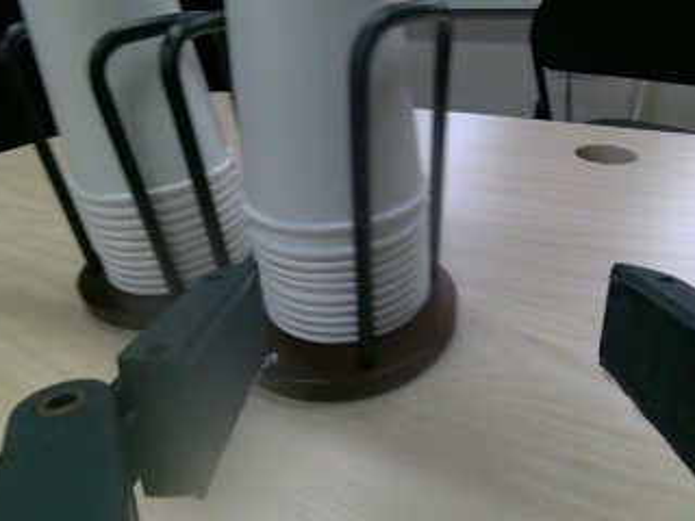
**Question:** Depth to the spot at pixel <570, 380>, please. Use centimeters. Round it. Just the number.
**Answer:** 18

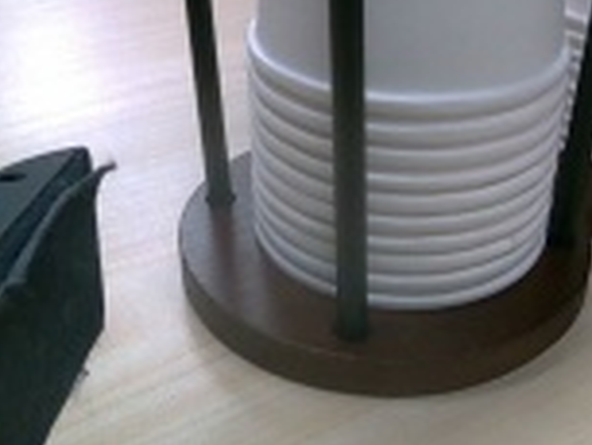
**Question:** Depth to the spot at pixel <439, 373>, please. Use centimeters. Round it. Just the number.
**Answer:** 18

